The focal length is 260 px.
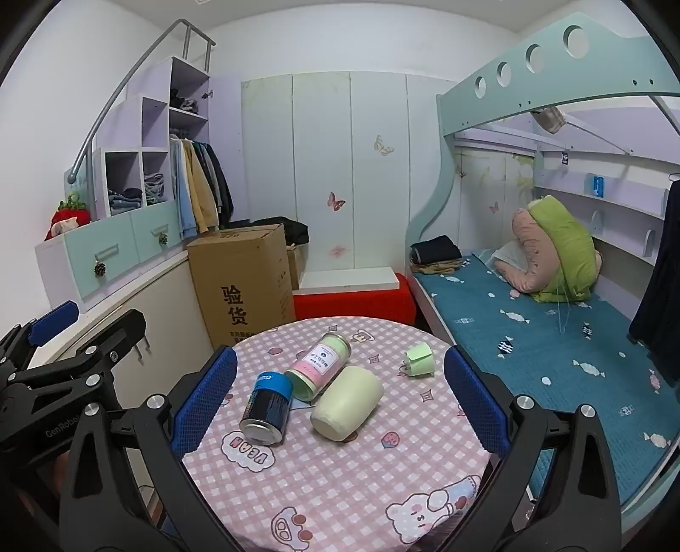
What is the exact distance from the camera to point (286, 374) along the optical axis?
41.4cm

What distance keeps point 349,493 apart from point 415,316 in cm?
147.3

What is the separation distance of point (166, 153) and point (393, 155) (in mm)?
1432

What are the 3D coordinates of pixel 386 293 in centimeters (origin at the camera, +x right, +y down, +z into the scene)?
(27.5, 12.2, 157.0)

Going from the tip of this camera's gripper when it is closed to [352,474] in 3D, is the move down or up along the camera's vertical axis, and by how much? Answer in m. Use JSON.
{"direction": "down", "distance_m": 0.237}

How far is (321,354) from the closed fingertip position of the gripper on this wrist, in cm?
33.4

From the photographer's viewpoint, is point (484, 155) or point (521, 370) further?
point (484, 155)

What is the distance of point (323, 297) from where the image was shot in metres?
1.58

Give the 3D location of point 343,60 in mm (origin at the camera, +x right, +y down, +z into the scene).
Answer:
(19, -1496, 1383)

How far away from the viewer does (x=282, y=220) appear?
5.564 ft

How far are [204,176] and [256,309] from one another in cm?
83.8

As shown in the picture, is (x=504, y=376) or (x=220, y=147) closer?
(x=504, y=376)

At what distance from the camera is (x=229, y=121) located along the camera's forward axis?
146.6cm

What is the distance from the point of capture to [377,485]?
0.26m

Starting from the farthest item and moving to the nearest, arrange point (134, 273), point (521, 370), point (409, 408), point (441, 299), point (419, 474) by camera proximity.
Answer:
point (441, 299) → point (134, 273) → point (521, 370) → point (409, 408) → point (419, 474)

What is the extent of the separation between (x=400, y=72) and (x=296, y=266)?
1.56 metres

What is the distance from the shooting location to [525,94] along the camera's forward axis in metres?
0.61

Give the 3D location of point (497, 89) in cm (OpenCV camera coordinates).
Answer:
(68.8, -81.0, 77.5)

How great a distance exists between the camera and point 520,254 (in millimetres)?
1353

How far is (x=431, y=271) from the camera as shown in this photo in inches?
63.70

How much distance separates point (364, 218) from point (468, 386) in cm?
177.9

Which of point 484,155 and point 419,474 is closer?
point 419,474

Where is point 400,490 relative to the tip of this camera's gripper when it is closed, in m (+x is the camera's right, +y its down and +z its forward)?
(0.076, 0.245, 0.116)

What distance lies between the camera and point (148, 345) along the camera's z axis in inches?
31.44

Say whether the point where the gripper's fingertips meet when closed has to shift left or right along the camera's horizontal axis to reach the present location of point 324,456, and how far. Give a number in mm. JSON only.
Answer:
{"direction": "left", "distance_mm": 25}

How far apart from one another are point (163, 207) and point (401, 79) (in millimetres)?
1716

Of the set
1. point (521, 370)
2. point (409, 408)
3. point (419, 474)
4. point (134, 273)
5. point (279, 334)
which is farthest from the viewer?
point (134, 273)
